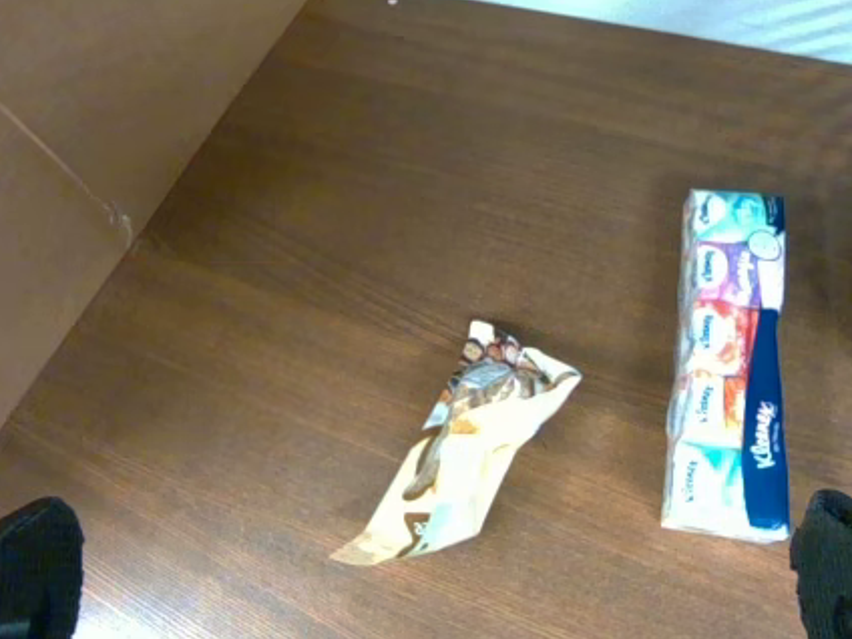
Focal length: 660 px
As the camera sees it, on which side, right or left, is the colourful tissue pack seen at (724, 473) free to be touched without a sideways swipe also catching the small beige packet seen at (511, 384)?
Right.
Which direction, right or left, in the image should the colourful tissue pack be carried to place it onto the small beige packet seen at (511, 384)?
Left.
